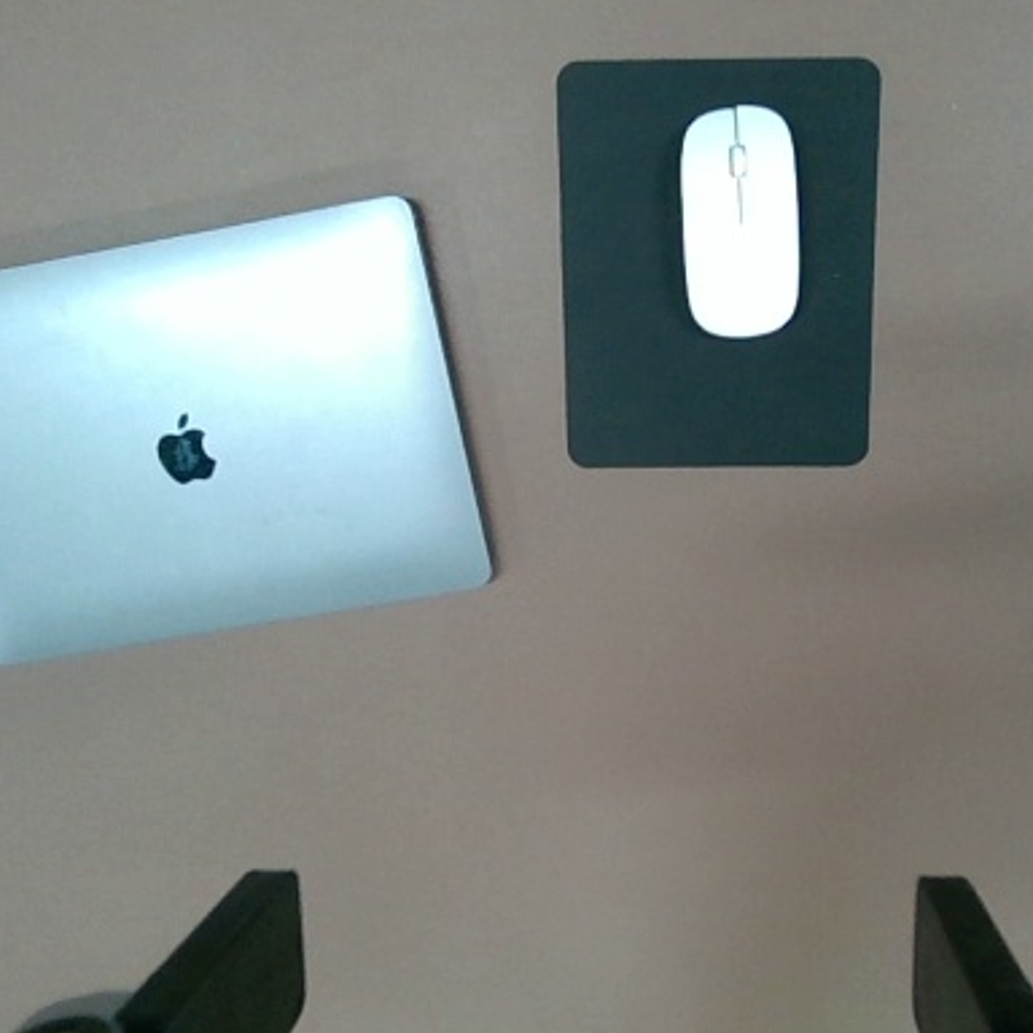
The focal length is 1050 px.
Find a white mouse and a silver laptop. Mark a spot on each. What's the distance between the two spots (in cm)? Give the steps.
White mouse: at (738, 149), depth ~ 51.6 cm
Silver laptop: at (195, 431), depth ~ 56.7 cm
Difference across the image ~ 32.3 cm
Depth difference = 56.7 - 51.6 = 5.1 cm
Total distance = sqrt(difference across the image**2 + depth difference**2) = sqrt(32.3**2 + 5.1**2) = 32.7 cm
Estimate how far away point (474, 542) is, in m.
0.581
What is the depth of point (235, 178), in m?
0.543
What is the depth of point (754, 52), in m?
0.527
